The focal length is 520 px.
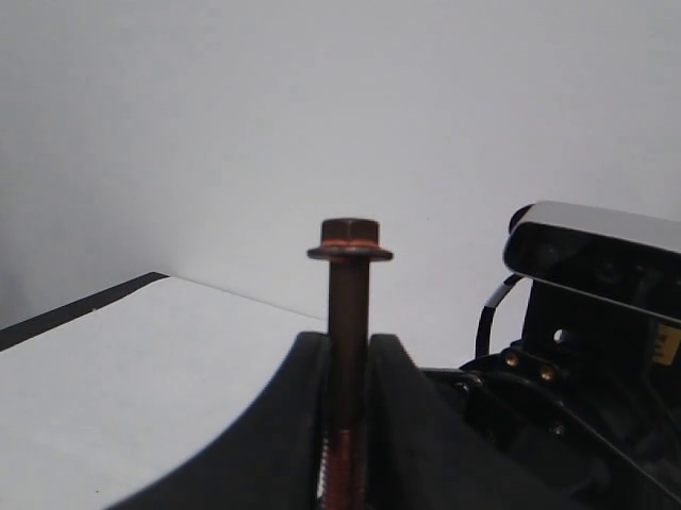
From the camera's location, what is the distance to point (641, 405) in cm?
18.6

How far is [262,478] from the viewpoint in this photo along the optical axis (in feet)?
0.21

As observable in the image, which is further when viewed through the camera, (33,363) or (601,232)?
(33,363)

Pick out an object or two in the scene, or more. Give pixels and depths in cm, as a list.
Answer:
- rusty brown bolt (349, 277): 12.0 cm

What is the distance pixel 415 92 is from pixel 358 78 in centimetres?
7.1

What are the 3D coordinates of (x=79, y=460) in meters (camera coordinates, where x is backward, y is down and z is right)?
(-0.427, 0.184, -0.211)

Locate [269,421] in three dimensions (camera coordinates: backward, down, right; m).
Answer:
(-0.079, 0.029, -0.011)

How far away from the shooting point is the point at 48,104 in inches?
30.80

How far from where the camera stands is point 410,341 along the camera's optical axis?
701mm

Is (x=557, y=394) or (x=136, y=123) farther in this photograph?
(x=136, y=123)

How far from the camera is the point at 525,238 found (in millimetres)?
195

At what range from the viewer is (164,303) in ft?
2.40

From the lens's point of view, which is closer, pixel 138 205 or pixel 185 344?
pixel 185 344

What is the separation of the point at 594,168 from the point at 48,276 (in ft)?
2.77

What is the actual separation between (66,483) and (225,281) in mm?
401

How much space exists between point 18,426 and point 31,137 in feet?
1.70

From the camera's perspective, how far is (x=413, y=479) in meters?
0.07

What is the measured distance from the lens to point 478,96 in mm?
578
